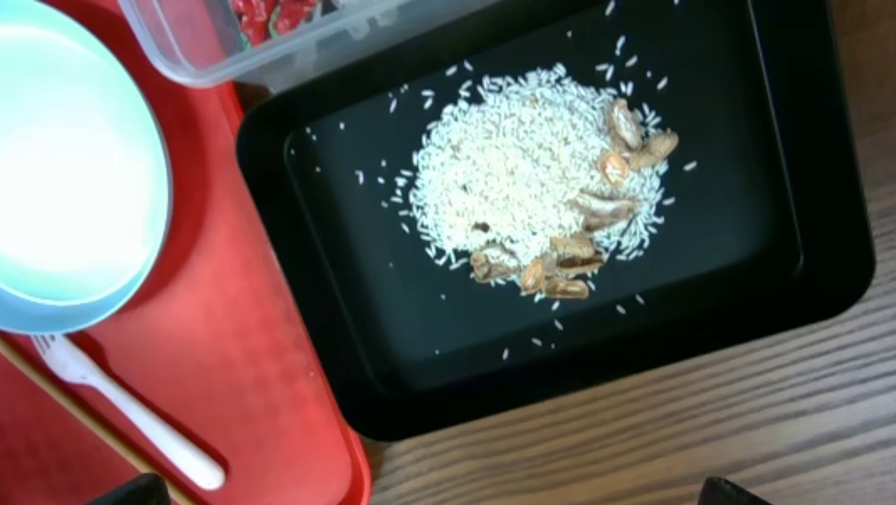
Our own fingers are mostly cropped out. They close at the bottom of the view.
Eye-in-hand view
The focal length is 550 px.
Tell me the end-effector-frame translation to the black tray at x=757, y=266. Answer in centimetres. right: 17.2, then down: 3.2, then forward: 20.0
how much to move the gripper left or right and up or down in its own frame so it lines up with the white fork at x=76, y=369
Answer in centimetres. left: 22.4, then down: 10.8
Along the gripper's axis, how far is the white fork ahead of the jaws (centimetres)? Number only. 21.7
